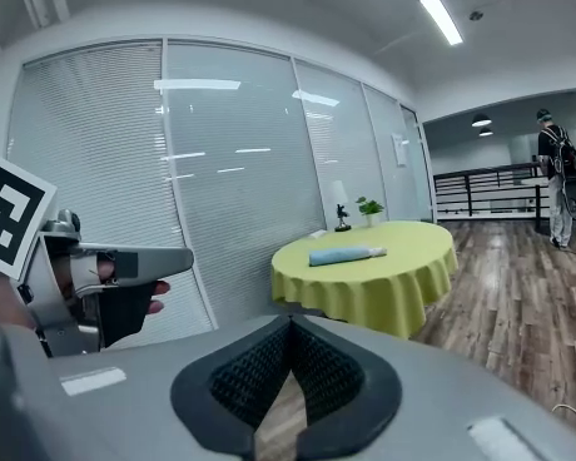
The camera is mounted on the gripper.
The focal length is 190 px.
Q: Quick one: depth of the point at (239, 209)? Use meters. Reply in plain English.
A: The estimated depth of the point at (239, 209) from the camera is 1.249 meters.
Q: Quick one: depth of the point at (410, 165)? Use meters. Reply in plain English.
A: The estimated depth of the point at (410, 165) from the camera is 2.709 meters.
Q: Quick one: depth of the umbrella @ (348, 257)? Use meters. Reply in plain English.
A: The estimated depth of the umbrella @ (348, 257) from the camera is 0.793 meters.
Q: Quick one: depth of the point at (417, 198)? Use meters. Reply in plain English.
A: The estimated depth of the point at (417, 198) from the camera is 2.880 meters.
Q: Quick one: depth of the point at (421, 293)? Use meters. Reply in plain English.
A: The estimated depth of the point at (421, 293) from the camera is 0.591 meters.
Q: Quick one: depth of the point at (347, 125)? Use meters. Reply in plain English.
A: The estimated depth of the point at (347, 125) from the camera is 1.811 meters.
